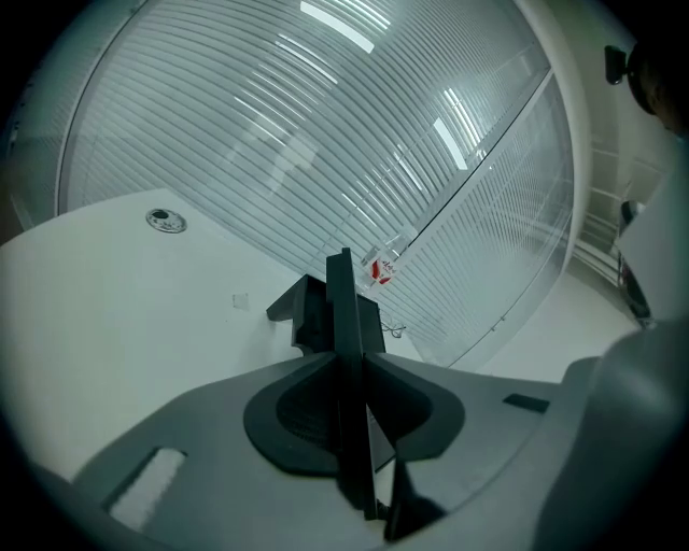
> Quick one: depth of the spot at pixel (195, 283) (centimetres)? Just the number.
16.7
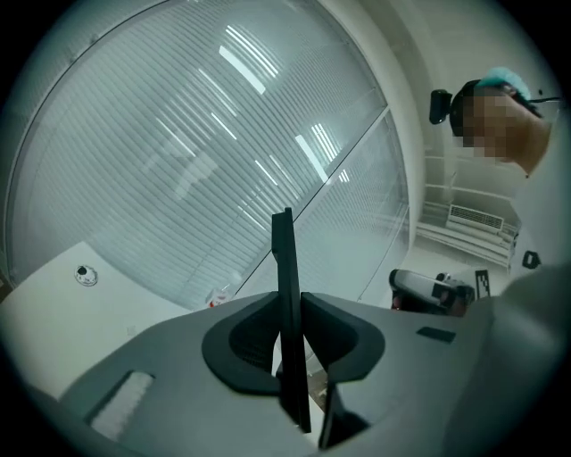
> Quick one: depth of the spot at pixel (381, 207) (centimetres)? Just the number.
85.8
